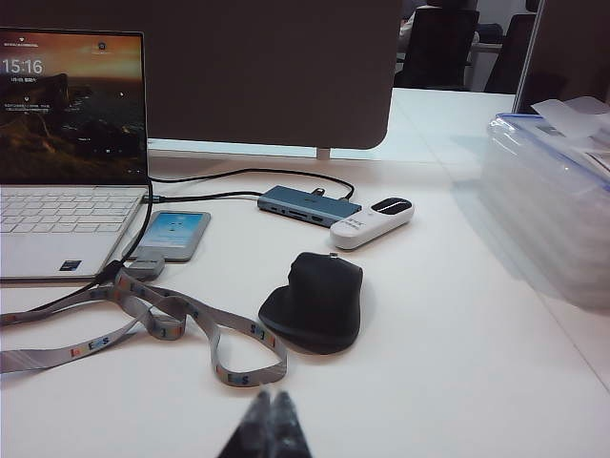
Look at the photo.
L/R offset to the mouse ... right by 8 mm
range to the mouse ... 333 mm
